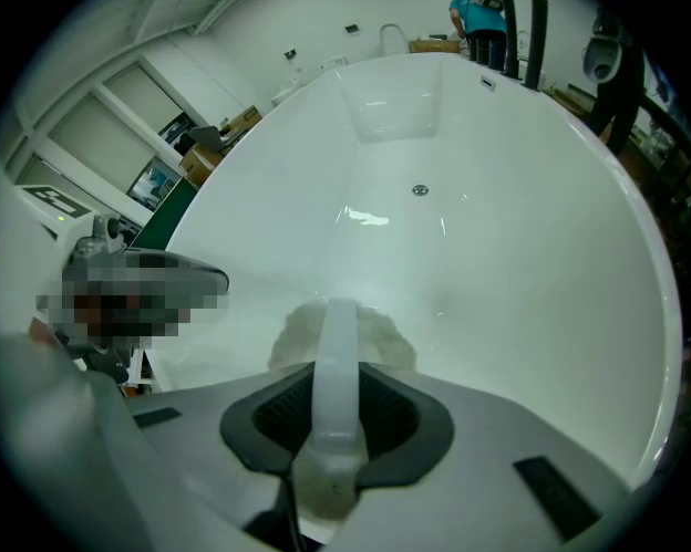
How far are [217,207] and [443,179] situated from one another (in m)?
0.806

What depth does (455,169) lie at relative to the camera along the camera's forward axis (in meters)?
0.596

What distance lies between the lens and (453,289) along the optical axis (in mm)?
449

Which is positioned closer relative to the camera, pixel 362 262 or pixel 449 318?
pixel 449 318

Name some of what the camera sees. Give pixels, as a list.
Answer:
- inner wall (383, 342)

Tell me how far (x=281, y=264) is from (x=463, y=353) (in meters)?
0.588

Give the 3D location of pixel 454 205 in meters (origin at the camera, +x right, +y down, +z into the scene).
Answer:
(0.409, -0.267, 0.542)

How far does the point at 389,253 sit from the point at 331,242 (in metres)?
0.231

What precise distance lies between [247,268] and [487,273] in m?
0.697

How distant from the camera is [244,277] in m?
0.403

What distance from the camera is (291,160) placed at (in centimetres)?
50.0

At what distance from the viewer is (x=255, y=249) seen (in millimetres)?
427

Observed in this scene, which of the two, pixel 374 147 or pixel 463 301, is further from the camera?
pixel 374 147

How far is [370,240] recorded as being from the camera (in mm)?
608

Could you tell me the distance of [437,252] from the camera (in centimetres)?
50.8

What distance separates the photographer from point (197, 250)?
11.68 inches

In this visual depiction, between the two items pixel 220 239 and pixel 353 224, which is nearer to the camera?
pixel 220 239

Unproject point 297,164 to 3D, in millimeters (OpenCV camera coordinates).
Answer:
(-170, -400, 523)
